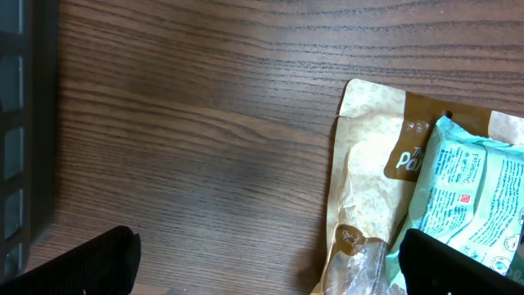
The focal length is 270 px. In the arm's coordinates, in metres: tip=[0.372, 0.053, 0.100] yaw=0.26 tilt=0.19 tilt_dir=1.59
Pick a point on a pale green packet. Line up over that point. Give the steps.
Pale green packet: pixel (467, 205)
Where the gripper would land: (255, 155)
Error right in the picture ≈ 0.139 m
Error up in the picture ≈ -0.025 m
Picture right, in the arm's axes = (cos(yaw), sin(yaw)) = (cos(0.26), sin(0.26)) = (0.966, 0.257)
Picture up, in the arm's axes = (-sin(yaw), cos(yaw)) = (-0.257, 0.966)
Move = error right * picture right + error up * picture up = 0.139 * (0.966, 0.257) + (-0.025) * (-0.257, 0.966) = (0.141, 0.012) m
New position = tip + move = (0.372, 0.053) + (0.141, 0.012) = (0.513, 0.065) m
Distance to move = sqrt(0.141^2 + 0.012^2) = 0.142 m
Lined up to begin with (within 0.02 m)? 0.142 >= 0.02, so no
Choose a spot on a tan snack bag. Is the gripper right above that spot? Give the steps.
Tan snack bag: pixel (388, 118)
Where the gripper would land: (255, 155)
Error right in the picture ≈ 0.094 m
Error up in the picture ≈ 0.029 m
Picture right, in the arm's axes = (cos(yaw), sin(yaw)) = (cos(0.26), sin(0.26)) = (0.966, 0.257)
Picture up, in the arm's axes = (-sin(yaw), cos(yaw)) = (-0.257, 0.966)
Move = error right * picture right + error up * picture up = 0.094 * (0.966, 0.257) + 0.029 * (-0.257, 0.966) = (0.083, 0.052) m
New position = tip + move = (0.372, 0.053) + (0.083, 0.052) = (0.455, 0.105) m
Distance to move = sqrt(0.083^2 + 0.052^2) = 0.098 m
Lined up (within 0.02 m)? 0.098 >= 0.02, so no
